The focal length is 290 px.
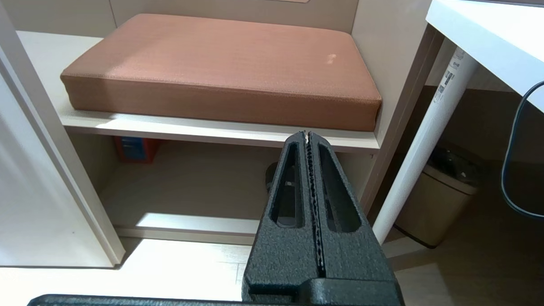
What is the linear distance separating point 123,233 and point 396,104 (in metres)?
0.82

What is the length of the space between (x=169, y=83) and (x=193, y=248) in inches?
19.88

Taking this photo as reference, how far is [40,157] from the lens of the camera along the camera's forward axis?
0.55 m

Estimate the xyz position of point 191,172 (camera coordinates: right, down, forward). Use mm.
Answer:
(-277, 67, 1003)

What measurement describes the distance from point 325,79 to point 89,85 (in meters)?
0.51

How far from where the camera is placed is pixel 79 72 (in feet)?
1.98

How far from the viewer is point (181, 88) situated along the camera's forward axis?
1.988 feet

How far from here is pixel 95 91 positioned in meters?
0.62

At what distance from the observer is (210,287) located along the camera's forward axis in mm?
784

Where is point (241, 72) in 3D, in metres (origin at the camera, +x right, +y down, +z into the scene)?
(-0.068, -0.178, 0.644)

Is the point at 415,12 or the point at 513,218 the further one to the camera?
the point at 513,218

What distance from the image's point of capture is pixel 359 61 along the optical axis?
74.2 centimetres

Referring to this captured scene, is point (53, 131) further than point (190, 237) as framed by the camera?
No

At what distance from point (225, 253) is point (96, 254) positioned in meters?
0.34

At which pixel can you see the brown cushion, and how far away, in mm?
[222, 66], 659 mm

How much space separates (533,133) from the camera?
1.18 meters

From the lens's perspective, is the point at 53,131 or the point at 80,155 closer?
the point at 53,131

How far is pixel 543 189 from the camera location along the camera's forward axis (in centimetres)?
114.8
